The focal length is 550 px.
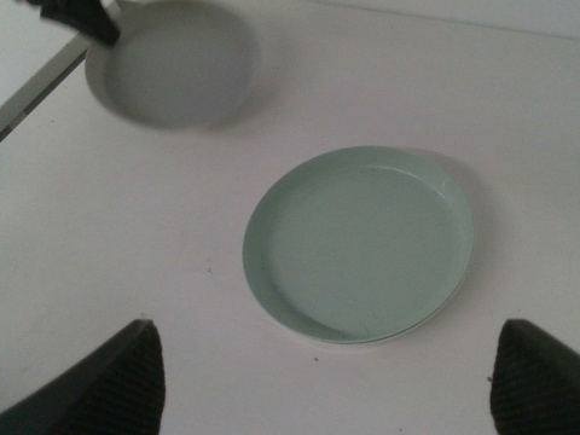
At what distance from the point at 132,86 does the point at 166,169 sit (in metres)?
0.102

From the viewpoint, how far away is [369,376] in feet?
1.294

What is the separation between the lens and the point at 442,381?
378 millimetres

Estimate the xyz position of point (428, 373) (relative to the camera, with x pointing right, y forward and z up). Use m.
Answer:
(0.097, 0.384, -0.110)

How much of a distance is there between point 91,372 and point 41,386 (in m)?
0.434

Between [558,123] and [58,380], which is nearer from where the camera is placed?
[58,380]

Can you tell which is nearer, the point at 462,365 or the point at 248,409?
the point at 462,365

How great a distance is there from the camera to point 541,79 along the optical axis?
0.502 metres

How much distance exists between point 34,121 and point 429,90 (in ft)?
1.579

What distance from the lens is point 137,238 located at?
0.533m

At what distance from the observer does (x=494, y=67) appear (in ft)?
1.726

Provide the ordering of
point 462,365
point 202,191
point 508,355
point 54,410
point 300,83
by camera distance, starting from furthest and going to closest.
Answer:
point 300,83 → point 202,191 → point 462,365 → point 508,355 → point 54,410

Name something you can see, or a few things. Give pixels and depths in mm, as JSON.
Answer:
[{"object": "mint bowl", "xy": [360, 242], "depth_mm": 452}, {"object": "lifted grey-blue bowl", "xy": [174, 61], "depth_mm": 606}]

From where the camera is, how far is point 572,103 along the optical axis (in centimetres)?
47.7

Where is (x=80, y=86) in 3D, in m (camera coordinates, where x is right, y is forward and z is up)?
(-0.267, 0.704, 0.167)

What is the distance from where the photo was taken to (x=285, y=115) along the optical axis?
572mm

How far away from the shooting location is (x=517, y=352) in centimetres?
10.5
